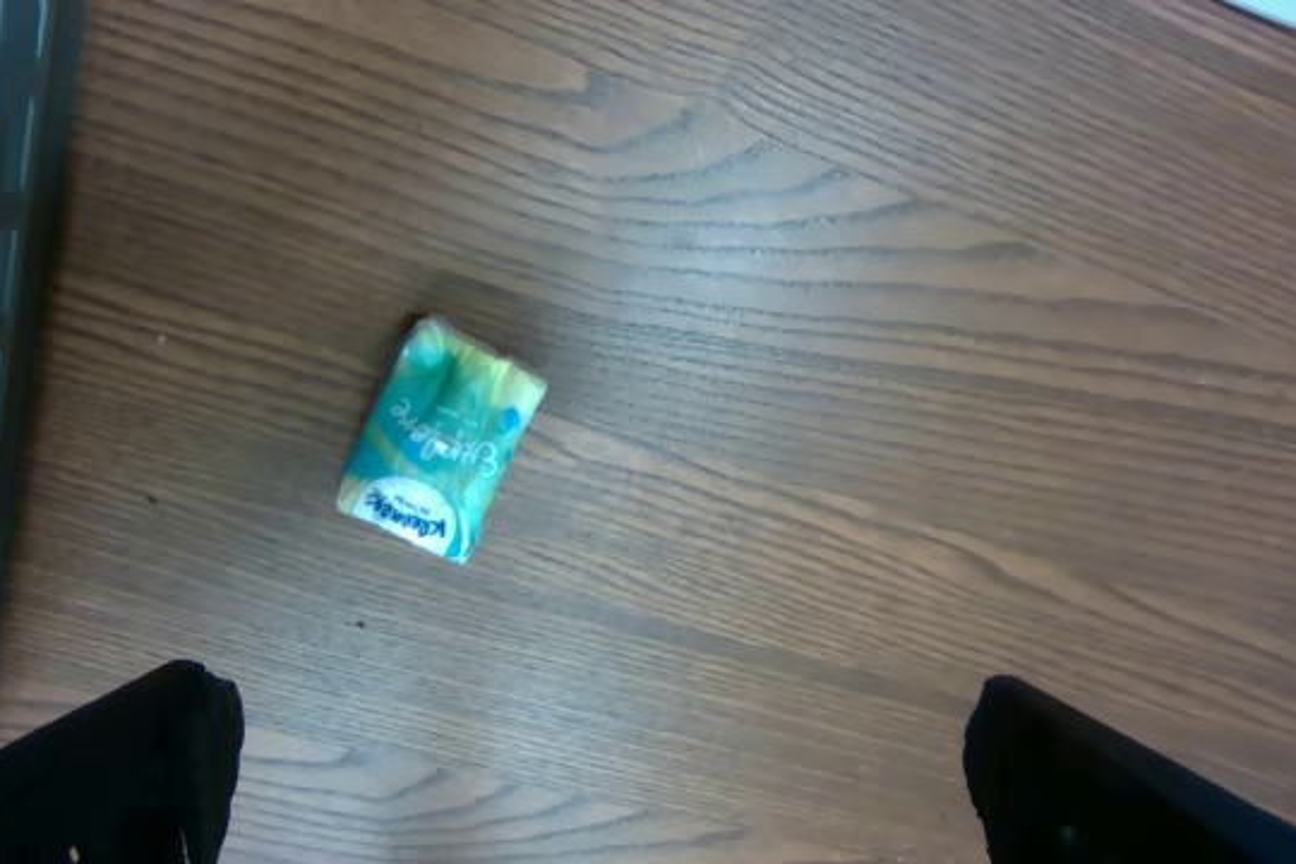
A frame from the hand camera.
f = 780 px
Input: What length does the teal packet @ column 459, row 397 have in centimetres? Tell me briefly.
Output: About 7.3 cm, I think.
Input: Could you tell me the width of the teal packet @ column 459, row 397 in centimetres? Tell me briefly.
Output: Maybe 4.8 cm.
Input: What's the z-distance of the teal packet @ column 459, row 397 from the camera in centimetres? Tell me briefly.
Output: Maybe 26.3 cm.
